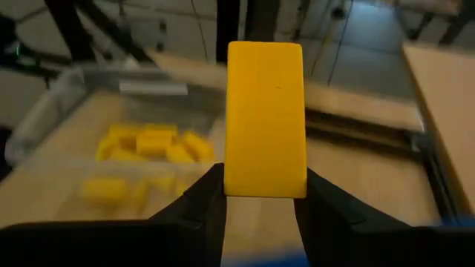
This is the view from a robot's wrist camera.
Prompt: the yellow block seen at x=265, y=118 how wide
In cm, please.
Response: 3.0 centimeters, roughly.

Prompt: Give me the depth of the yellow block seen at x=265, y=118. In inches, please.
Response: About 3.6 inches from the camera.

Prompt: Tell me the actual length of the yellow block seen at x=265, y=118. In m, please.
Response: Best guess, 0.060 meters.

